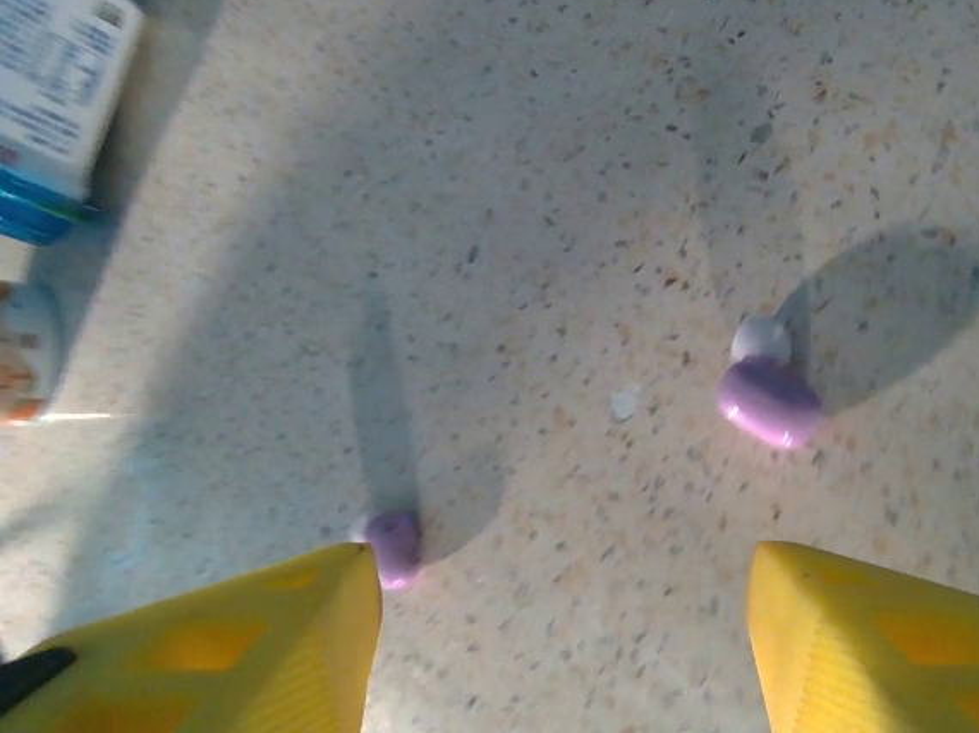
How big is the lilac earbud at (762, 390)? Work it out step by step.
Actual size ≈ 2.6 cm
Edges: (736, 334), (790, 449)
Size in the image = sqrt((790 - 736)^2 + (449 - 334)^2) = 127 px
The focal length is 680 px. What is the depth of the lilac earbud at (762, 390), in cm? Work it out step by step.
Distance from the camera = focal length * actual size / size in the image = 680 * 2.6 / 127 = 13.9 cm
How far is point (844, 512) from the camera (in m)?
0.138
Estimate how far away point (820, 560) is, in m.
0.083
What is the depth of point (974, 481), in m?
0.127
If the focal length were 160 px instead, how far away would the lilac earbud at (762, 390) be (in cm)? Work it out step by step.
Distance from the camera = focal length * actual size / size in the image = 160 * 2.6 / 127 = 3.3 cm
